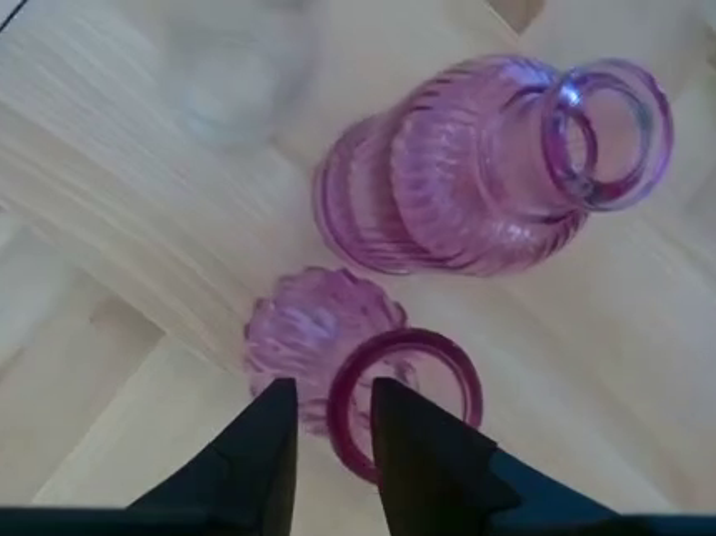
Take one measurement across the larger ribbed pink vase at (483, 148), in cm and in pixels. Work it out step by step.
True size ≈ 5.6 cm
Opposite edges: (438, 73), (549, 257)
Size in the image = √((549 - 438)² + (257 - 73)²) = 215 px
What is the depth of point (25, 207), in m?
0.207
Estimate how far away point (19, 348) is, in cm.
25.2
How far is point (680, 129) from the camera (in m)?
0.305
